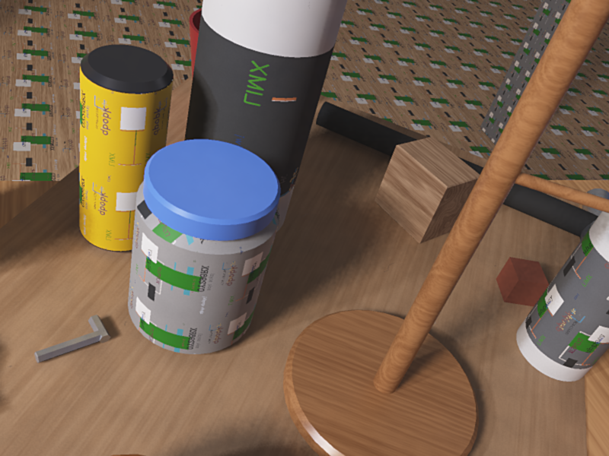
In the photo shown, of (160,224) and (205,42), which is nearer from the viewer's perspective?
(160,224)

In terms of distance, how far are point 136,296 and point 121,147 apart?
90 millimetres

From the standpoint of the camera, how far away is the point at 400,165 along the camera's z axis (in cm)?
51.3

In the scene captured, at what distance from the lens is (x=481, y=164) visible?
64.4 cm

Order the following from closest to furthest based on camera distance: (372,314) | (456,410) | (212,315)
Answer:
1. (212,315)
2. (456,410)
3. (372,314)

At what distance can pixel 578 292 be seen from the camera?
0.402 metres

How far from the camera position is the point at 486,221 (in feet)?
0.947

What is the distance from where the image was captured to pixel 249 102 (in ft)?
1.278

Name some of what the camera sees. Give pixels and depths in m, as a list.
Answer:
- hex key (77, 342): 0.363 m
- block (521, 281): 0.475 m
- can (119, 137): 0.366 m

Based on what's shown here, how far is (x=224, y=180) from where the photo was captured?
1.110 feet

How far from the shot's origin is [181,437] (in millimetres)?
341

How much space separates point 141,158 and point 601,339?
1.053ft

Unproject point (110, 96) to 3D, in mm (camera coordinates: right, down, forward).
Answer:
(-109, -74, 349)

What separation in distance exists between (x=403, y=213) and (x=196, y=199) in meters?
0.247

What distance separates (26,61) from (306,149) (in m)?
1.712

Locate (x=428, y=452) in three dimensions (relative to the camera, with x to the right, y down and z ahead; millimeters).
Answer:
(71, 129, 355)

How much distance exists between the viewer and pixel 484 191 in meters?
0.280

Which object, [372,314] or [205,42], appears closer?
[205,42]
